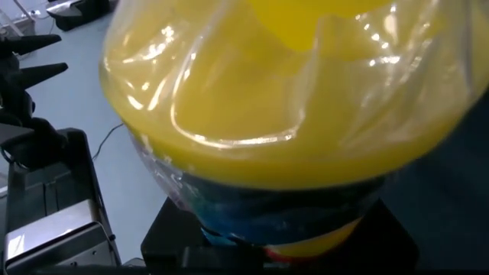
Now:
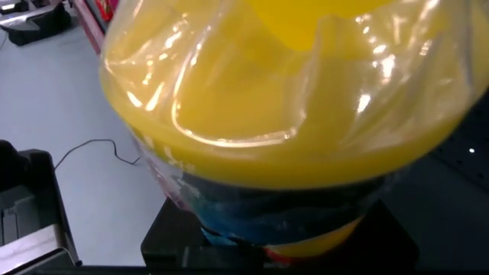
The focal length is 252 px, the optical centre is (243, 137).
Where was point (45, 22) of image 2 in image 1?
[86, 7]
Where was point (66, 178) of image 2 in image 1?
[109, 155]
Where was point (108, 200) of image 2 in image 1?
[147, 177]
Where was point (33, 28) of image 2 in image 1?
[76, 14]
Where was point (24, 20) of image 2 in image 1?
[69, 6]
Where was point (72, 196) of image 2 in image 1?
[115, 172]
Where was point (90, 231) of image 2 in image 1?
[132, 204]
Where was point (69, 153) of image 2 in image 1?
[111, 132]
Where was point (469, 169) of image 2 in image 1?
out of view
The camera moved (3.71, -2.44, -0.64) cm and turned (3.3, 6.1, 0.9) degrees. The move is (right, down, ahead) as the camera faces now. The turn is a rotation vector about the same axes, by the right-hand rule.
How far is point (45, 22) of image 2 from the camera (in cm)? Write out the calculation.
In image 1: (86, 7)
Lens distortion: small
With the camera's turn undone = (86, 7) rotated by (-3.3, -6.1, -0.9) degrees = (49, 19)
Parallax in x = 49 - 45 = 4 px, too small to triangulate
Depth by eye: about 190.4 cm
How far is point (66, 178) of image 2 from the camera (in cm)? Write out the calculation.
In image 1: (109, 155)
Lens distortion: small
With the camera's turn undone = (109, 155) rotated by (-3.3, -6.1, -0.9) degrees = (72, 174)
Parallax in x = 72 - 66 = 6 px, too small to triangulate
Depth by eye: about 139.2 cm
